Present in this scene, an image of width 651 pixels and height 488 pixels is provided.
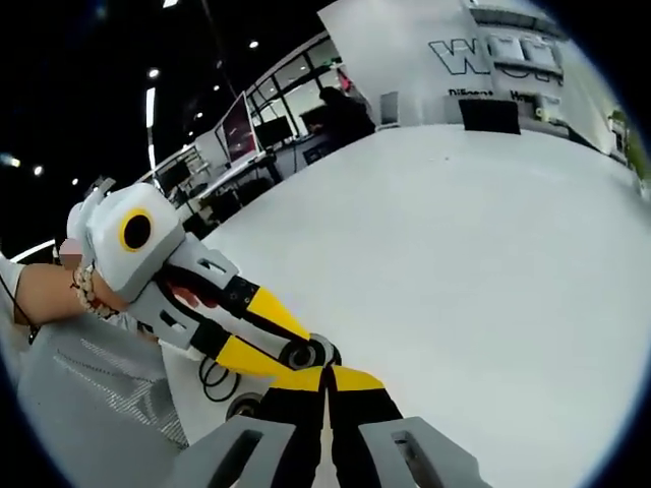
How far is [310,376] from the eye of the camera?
90 millimetres

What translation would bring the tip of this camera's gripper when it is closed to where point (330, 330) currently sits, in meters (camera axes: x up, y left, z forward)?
(0.005, 0.002, 0.040)

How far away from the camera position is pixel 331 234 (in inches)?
11.10

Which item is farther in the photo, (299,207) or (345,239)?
(299,207)

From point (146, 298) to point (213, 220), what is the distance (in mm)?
3723

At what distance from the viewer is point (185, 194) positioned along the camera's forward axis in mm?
2988

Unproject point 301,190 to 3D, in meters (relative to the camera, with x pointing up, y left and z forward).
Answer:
(0.166, 0.063, 0.493)

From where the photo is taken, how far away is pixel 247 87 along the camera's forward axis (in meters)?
2.90

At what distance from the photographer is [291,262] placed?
26.3 cm

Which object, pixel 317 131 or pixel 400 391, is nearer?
pixel 400 391

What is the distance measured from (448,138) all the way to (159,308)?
2.473 feet

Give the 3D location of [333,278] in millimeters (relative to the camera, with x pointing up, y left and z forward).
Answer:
(-18, -5, 214)

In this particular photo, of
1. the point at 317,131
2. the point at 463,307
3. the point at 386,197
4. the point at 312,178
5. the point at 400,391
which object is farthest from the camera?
the point at 317,131

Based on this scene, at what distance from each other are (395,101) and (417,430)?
91.47 inches

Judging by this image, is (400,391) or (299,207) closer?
(400,391)

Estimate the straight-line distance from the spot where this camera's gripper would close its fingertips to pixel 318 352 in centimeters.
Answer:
1.1

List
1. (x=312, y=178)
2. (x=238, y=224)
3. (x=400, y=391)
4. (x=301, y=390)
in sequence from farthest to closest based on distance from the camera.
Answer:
(x=312, y=178) > (x=238, y=224) > (x=400, y=391) > (x=301, y=390)

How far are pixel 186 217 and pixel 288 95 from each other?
9.294 feet

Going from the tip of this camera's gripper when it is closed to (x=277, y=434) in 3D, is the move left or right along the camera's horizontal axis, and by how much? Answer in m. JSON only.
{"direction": "left", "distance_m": 0.019}

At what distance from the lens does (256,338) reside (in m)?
0.18

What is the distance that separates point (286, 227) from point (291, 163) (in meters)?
1.82

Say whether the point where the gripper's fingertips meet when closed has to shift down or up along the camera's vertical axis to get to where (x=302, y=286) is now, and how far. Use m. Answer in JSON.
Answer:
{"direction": "up", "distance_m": 0.035}

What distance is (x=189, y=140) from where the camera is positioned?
3.74 m

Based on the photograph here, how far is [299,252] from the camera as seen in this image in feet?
0.90

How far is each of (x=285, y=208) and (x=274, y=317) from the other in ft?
1.08

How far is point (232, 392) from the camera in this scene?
142 millimetres

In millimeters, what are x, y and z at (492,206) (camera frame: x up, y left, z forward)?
(67, -207, 205)
